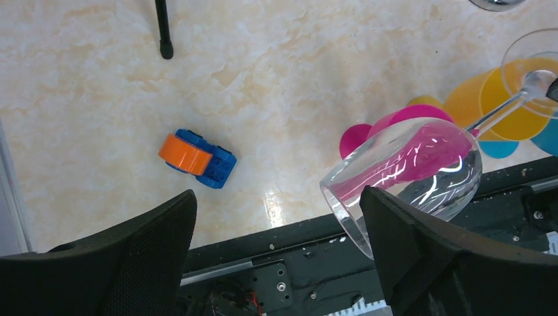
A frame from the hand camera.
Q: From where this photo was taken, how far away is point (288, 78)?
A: Estimated at 17.2 inches.
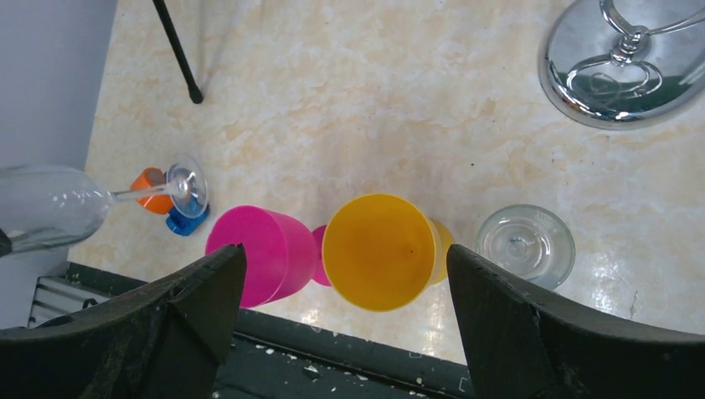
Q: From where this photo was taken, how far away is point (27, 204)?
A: Estimated at 10.0 inches.
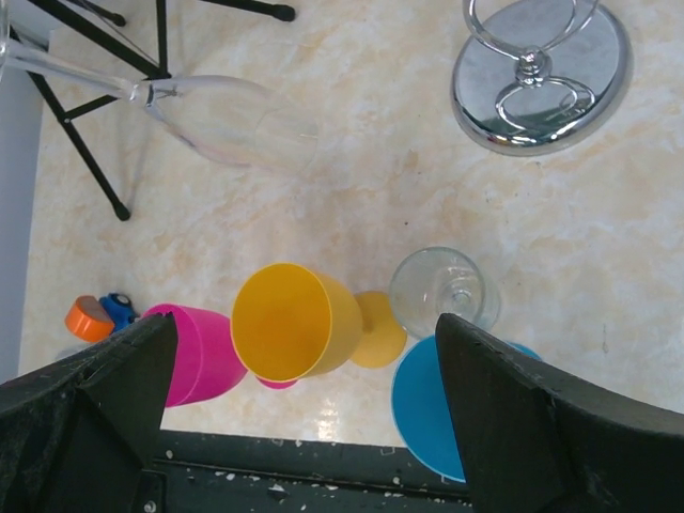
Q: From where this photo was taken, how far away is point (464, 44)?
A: Estimated at 17.7 inches.
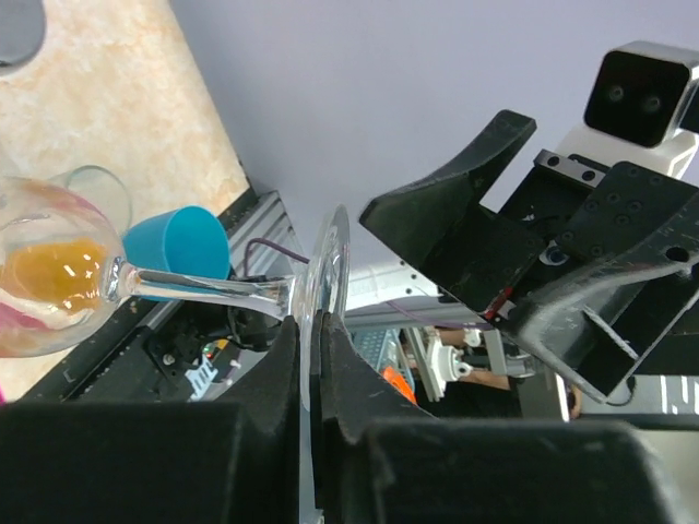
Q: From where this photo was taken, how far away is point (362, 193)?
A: Estimated at 32.3 inches.
